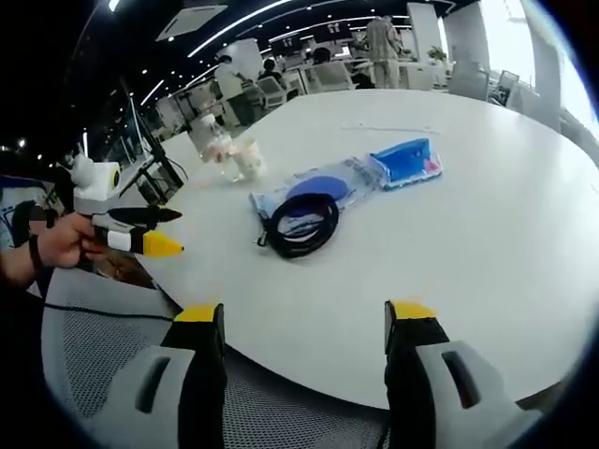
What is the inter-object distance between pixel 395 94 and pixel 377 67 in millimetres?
1873

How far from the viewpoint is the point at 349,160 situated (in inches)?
14.00

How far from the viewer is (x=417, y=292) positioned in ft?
0.594

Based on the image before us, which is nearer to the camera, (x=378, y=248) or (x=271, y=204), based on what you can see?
(x=378, y=248)

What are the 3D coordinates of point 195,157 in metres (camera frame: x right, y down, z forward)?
(-1.142, -0.680, 1.808)

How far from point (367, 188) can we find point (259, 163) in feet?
0.790

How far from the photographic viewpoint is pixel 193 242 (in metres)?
0.348

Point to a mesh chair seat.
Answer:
(103,365)

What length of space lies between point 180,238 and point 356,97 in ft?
2.831

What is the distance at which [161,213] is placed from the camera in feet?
0.868

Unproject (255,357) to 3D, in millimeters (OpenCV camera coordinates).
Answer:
(-52, 153, 179)

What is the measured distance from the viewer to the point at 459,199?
0.243m

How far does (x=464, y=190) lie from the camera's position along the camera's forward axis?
251 millimetres

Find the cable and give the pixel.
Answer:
(301, 224)

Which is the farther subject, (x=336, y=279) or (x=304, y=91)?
(x=304, y=91)

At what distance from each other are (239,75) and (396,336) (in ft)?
12.400

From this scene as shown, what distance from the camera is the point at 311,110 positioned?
0.724m

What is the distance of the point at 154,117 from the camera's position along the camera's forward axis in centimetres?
389.6

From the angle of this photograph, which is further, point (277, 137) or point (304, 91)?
point (304, 91)
